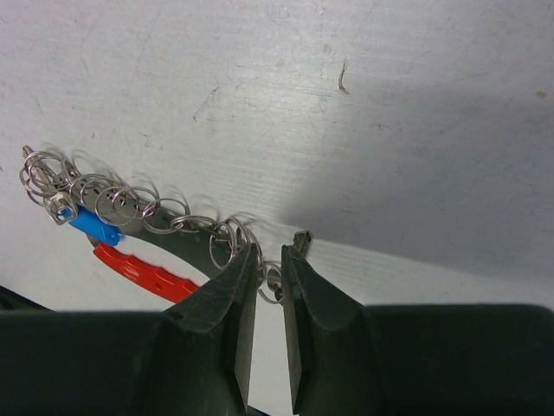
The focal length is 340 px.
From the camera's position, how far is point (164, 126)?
0.508 ft

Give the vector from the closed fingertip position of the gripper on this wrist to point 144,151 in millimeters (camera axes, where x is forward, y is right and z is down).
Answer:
(20, -62, -46)

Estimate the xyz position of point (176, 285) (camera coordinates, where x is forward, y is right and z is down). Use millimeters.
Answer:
(231, -67, 53)

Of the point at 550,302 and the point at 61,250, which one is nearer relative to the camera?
the point at 550,302

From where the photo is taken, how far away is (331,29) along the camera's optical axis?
10.3 cm

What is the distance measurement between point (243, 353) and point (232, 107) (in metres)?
0.09

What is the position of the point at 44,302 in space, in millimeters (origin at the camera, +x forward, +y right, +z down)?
(402, -275, 114)

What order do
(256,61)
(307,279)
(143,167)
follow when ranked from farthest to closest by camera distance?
1. (143,167)
2. (256,61)
3. (307,279)

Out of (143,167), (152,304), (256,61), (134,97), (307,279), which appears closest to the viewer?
(307,279)

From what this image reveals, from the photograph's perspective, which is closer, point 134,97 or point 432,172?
point 432,172

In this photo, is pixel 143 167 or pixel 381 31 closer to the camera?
pixel 381 31

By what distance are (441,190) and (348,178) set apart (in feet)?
0.11

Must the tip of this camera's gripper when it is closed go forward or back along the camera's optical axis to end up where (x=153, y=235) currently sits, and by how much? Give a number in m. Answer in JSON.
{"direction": "forward", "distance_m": 0.055}

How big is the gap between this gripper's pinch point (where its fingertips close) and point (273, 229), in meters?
0.02

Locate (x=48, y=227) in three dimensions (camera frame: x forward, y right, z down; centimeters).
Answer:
(27.1, -18.3, 1.7)

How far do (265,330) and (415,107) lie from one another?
17.2 centimetres

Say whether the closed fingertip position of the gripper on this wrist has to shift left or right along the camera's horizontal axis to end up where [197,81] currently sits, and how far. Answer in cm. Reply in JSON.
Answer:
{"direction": "left", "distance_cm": 2.7}

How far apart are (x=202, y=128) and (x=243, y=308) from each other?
8.5 cm

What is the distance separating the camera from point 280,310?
20.4 cm

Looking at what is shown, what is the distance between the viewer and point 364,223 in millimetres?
141

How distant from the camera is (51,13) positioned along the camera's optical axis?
0.14 metres

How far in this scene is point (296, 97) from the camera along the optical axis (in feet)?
0.40

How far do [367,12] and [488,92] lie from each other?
4.1 centimetres

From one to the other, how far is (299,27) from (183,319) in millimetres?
91

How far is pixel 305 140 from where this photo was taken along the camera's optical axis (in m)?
0.13

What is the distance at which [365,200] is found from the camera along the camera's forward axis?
134mm

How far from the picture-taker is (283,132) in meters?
0.13
